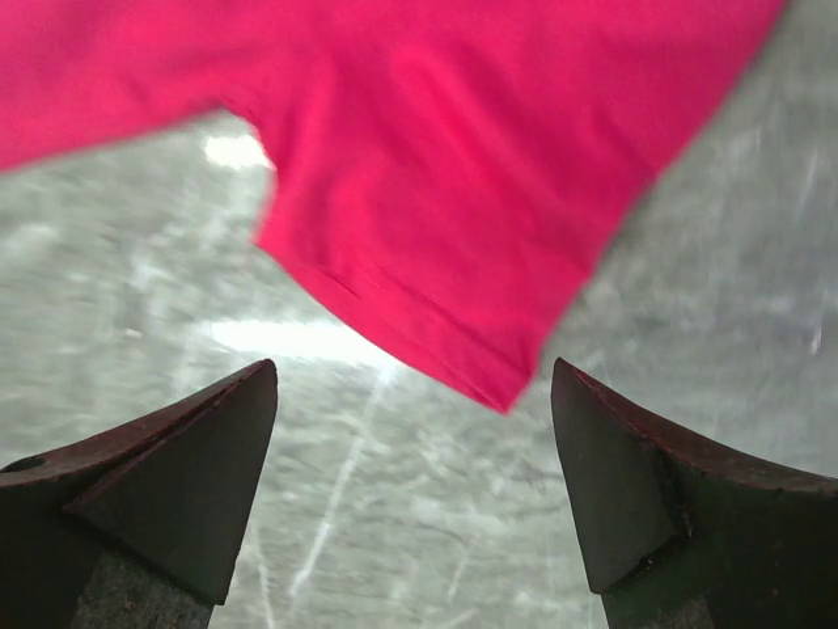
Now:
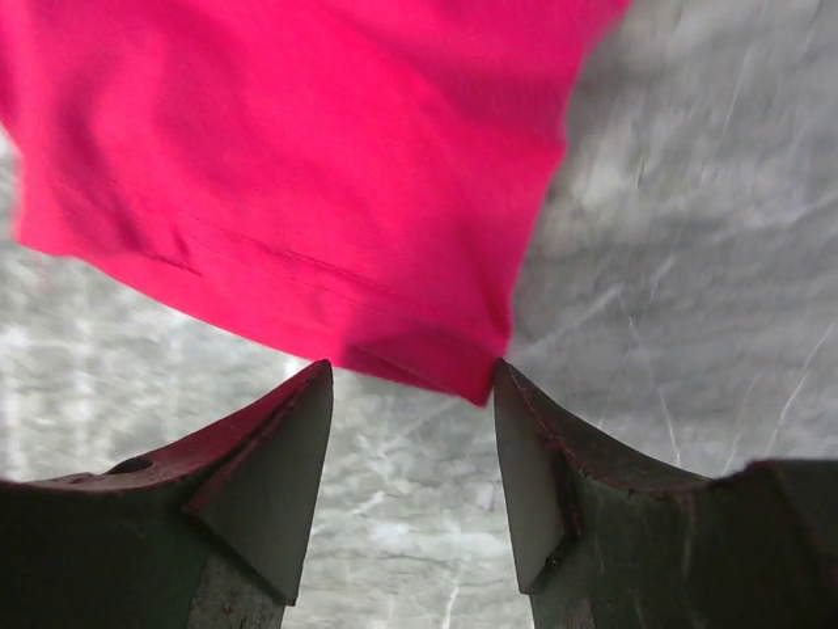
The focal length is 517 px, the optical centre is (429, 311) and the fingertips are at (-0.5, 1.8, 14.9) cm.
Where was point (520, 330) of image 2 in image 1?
[538, 370]
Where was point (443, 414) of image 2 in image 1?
[478, 421]
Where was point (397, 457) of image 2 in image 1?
[442, 449]
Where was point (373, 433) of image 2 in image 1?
[429, 428]
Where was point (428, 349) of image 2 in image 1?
[478, 375]
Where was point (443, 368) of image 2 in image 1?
[489, 386]
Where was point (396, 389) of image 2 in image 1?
[450, 398]
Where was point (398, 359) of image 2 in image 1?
[463, 375]
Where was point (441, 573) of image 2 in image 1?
[456, 545]
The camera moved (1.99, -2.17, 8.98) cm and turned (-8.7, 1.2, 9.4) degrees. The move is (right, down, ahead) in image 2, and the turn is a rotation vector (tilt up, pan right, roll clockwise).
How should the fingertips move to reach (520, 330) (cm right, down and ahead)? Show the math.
Match in image 1: (538, 370)
Lens distortion: small
With the camera's turn undone = (538, 370) rotated by (8.7, -1.2, -9.4) degrees = (528, 274)
Parallax in y = 274 - 330 = -56 px
Pixels from centre = 274 - 311 = -37 px
Depth = (focal length * move down - pixels from centre * move ahead) / parallax = (517 * (-2.17) - (-37) * 8.98) / (-56) = (-1121.89 - (-332.26)) / (-56) = -789.63 / (-56) = 14.1 cm
Right of the camera = (x - centre x) * depth / focal length = (520 - 429) * 14.1 / 517 = 2.5 cm
Down from the camera = (y - centre y) * depth / focal length = (330 - 311) * 14.1 / 517 = 0.5 cm
Offset = (right, down, depth) - fingertips = (2.5, 0.5, 14.1) - (-0.5, 1.8, 14.9) = (3.0, -1.3, -0.8) cm
Would the fingertips close on that exact spot? maybe
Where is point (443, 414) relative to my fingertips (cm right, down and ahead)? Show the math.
Match in image 1: (478, 421)
Lens distortion: small
With the camera's turn undone = (478, 421) rotated by (8.7, -1.2, -9.4) degrees = (477, 333)
Parallax in y = 333 - 414 = -81 px
Pixels from centre = 333 - 311 = 22 px
Depth = (focal length * move down - pixels from centre * move ahead) / parallax = (517 * (-2.17) - 22 * 8.98) / (-81) = (-1121.89 - 197.56) / (-81) = -1319.45 / (-81) = 16.3 cm
Right of the camera = (x - centre x) * depth / focal length = (443 - 429) * 16.3 / 517 = 0.4 cm
Down from the camera = (y - centre y) * depth / focal length = (414 - 311) * 16.3 / 517 = 3.2 cm
Offset = (right, down, depth) - fingertips = (0.4, 3.2, 16.3) - (-0.5, 1.8, 14.9) = (0.9, 1.4, 1.4) cm
Would the fingertips close on that exact spot? no
